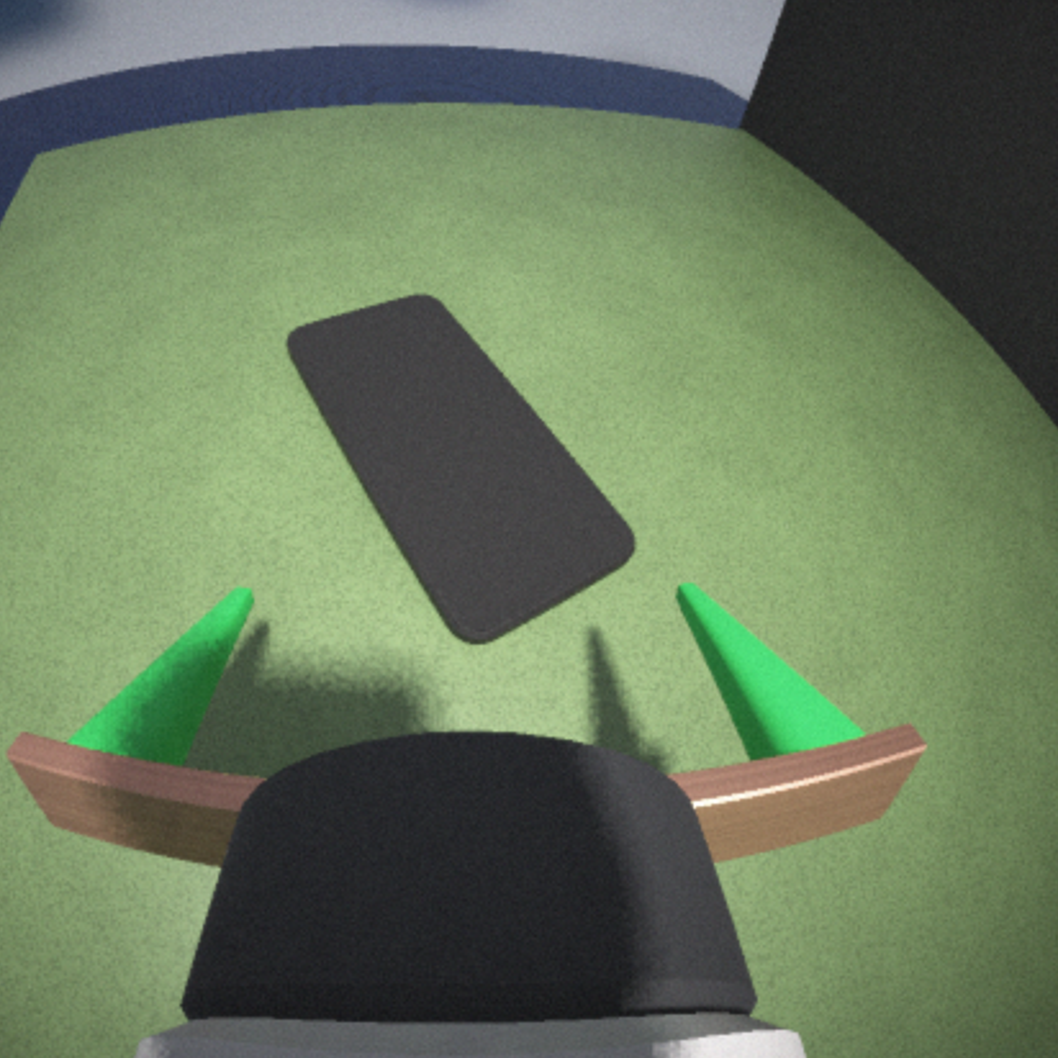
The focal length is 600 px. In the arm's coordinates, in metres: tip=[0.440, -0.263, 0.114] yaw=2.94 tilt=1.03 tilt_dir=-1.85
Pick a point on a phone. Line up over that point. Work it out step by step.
Phone: pixel (458, 466)
Spot straight below the gripper: (436, 684)
Gap right in the picture ≈ 0.006 m
Gap up in the picture ≈ 0.077 m
Picture right, in the arm's axes = (cos(yaw), sin(yaw)) = (cos(2.94), sin(2.94)) = (-0.980, 0.200)
Picture up, in the arm's axes = (-sin(yaw), cos(yaw)) = (-0.200, -0.980)
Move = gap right * picture right + gap up * picture up = 0.006 * (-0.980, 0.200) + 0.077 * (-0.200, -0.980) = (-0.021, -0.074) m
Target = tip + move = (0.440, -0.263) + (-0.021, -0.074) = (0.419, -0.337) m
Length of the move = sqrt((-0.021)^2 + (-0.074)^2) = 0.077 m
Already lined up (within 0.02 m)? 0.077 >= 0.02, so no
